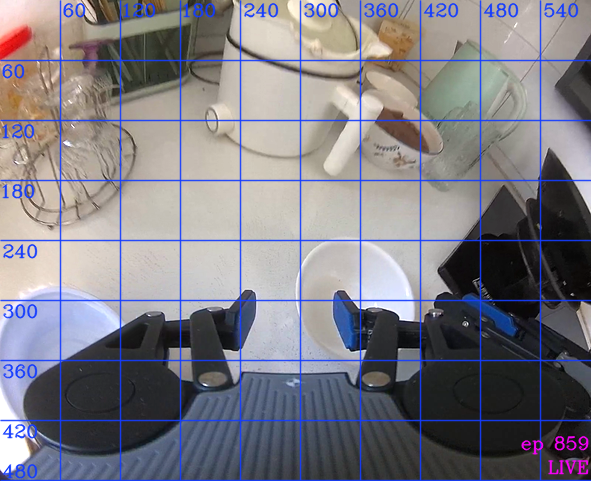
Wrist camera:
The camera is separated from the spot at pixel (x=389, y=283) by 255 mm.
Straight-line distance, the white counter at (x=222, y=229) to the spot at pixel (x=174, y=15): 301 mm.
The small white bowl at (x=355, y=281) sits 279 mm from the camera.
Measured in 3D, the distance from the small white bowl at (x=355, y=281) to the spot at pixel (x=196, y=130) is 274 mm.
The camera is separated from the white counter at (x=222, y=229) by 272 mm.
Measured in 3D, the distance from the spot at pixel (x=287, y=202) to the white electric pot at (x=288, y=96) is 118 mm.
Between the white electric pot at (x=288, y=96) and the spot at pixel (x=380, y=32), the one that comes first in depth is the white electric pot at (x=288, y=96).
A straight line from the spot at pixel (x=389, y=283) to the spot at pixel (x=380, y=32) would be 696 mm long.
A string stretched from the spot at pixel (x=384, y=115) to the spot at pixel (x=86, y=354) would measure 461 mm.
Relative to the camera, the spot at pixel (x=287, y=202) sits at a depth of 314 mm.
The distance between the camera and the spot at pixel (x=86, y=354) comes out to 56 mm.
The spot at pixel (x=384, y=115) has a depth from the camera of 403 mm.
